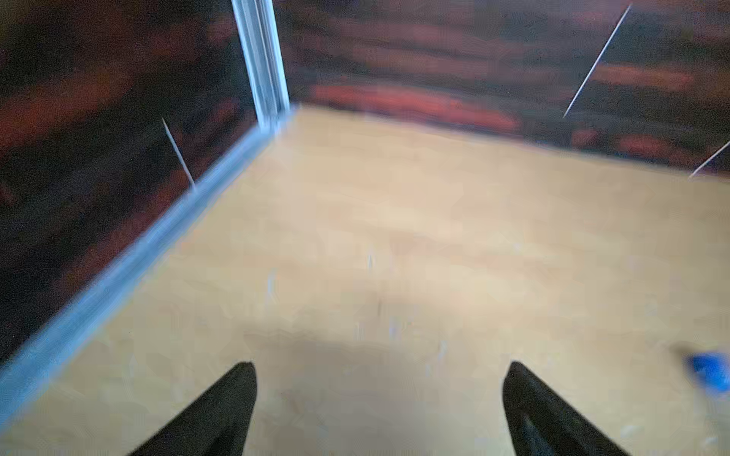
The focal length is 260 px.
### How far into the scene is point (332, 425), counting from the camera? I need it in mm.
roughly 148 mm

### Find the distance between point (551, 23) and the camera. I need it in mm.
roughly 302 mm

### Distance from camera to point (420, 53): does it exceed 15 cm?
yes

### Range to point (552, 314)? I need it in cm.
roughly 20.3 cm

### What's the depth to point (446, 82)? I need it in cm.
roughly 36.7 cm

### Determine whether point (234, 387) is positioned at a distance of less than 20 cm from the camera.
yes

